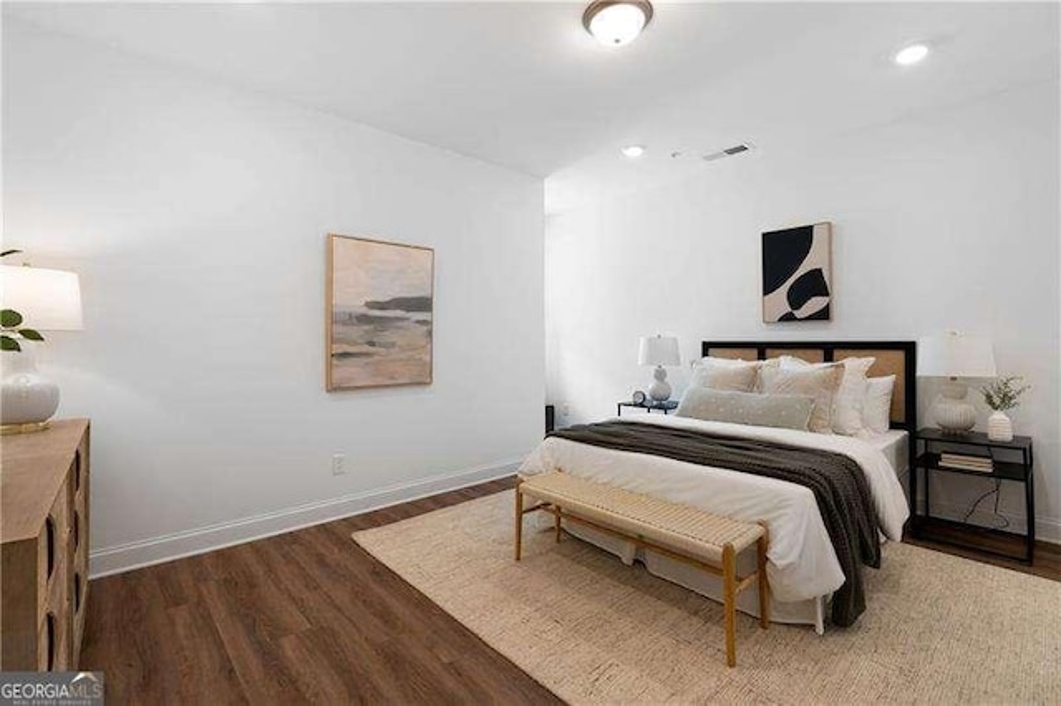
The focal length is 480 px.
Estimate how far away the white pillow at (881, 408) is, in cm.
317.8
